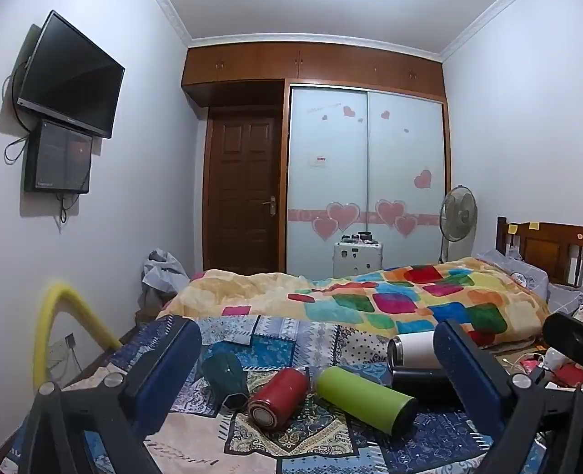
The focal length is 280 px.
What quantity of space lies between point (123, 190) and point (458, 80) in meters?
2.811

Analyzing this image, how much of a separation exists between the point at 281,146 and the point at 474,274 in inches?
69.85

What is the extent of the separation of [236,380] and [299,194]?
2.039m

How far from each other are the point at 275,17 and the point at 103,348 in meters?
2.692

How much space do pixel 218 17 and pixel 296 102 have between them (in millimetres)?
1085

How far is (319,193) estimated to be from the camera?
2.341 m

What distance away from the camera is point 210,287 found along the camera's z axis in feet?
3.268

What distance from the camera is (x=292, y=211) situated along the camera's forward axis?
2363mm

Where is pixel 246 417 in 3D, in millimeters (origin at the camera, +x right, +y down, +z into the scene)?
(-75, 271, 356)

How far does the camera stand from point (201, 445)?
0.291 m

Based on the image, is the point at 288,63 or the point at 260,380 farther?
the point at 288,63

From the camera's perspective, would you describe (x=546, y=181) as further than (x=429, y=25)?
No

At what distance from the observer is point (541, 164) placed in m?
1.095

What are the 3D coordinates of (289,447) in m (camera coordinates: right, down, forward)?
(-0.010, 0.284, 0.301)

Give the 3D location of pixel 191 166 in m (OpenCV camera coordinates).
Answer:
(-1.084, -0.748, 2.805)

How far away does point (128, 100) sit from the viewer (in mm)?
1445

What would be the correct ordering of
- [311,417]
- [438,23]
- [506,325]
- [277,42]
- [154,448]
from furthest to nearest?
[277,42]
[438,23]
[506,325]
[311,417]
[154,448]

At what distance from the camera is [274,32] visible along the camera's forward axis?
2.078 metres

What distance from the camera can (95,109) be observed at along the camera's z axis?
104.6cm

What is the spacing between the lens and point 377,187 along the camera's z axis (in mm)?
2310

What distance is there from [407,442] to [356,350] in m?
0.437

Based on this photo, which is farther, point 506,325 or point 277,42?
point 277,42

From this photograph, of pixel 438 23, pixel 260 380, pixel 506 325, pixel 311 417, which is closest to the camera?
pixel 311 417
